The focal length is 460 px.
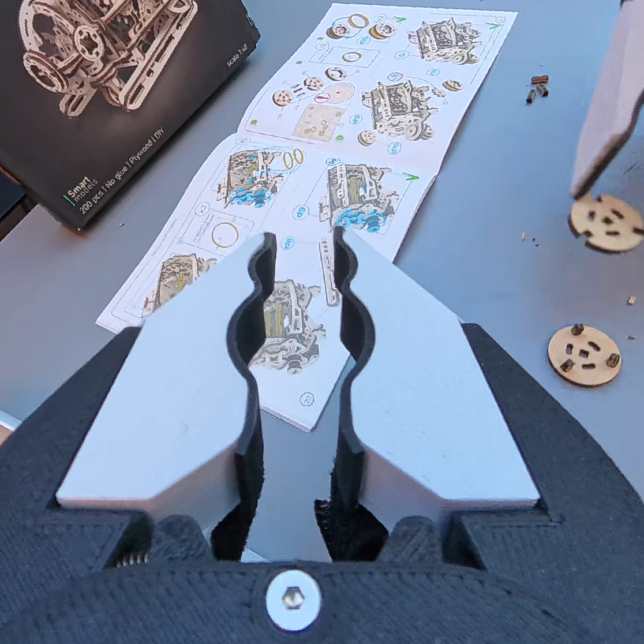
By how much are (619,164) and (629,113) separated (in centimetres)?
9.5

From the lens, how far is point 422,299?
103 mm

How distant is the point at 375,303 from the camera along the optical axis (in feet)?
0.333

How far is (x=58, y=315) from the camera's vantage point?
0.268 m

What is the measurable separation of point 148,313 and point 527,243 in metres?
0.199

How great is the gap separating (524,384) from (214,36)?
1.058ft

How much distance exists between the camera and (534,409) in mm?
80

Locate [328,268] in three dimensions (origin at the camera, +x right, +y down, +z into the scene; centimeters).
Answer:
(0.3, -2.9, 24.0)

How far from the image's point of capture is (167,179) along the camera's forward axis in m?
0.301

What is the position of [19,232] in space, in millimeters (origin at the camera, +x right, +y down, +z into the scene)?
(-208, -63, 308)

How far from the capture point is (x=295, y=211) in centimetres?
25.8

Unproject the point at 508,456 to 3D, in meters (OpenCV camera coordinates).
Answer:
(0.028, 0.019, 0.072)

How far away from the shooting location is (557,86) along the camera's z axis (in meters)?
0.264

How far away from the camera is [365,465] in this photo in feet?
0.238

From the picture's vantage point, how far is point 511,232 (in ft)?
0.753
